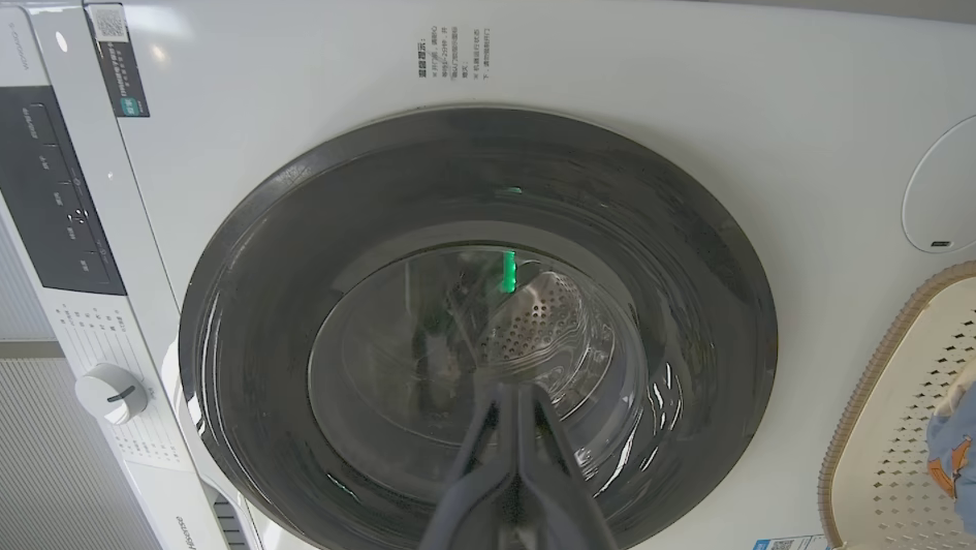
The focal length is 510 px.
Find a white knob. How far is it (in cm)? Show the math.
Location: (109, 391)
Edges: (89, 372), (132, 415)
Apparent size = sqrt((132 - 89)^2 + (415 - 372)^2) = 61 px
Physical size ≈ 4.7 cm
Distance = focal length * physical size / apparent size = 510 * 4.7 / 61 = 39.3 cm
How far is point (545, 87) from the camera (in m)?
0.319
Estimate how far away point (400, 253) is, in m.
0.350
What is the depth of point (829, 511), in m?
0.442
